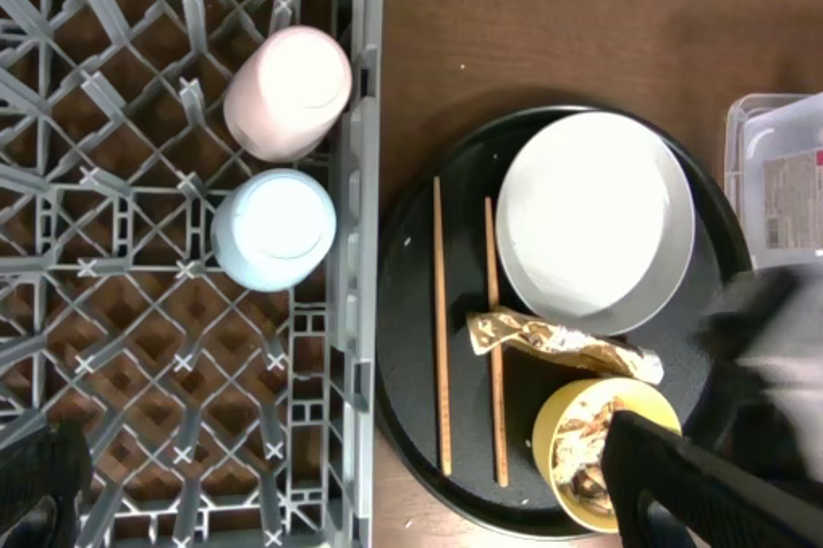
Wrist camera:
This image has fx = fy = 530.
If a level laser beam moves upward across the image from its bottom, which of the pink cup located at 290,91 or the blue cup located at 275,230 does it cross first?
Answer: the blue cup
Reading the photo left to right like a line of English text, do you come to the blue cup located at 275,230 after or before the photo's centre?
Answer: before
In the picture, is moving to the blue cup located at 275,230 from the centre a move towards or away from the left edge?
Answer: towards
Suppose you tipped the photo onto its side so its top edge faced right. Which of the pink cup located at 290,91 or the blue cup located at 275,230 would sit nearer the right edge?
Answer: the pink cup
